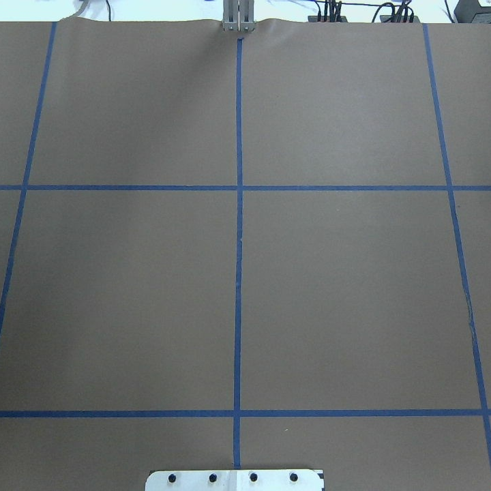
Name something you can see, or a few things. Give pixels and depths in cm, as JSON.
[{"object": "black background cables", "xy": [333, 8], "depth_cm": 113.1}]
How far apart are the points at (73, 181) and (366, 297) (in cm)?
58.0
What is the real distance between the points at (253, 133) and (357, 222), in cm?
27.1
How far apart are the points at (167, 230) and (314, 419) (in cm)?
41.1
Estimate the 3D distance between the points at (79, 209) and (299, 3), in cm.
76.8
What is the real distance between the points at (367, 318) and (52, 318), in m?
0.537
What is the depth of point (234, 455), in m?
0.738
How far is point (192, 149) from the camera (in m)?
0.934
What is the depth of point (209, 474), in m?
0.715
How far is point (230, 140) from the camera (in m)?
0.936
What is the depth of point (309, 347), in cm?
79.6
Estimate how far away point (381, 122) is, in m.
0.956
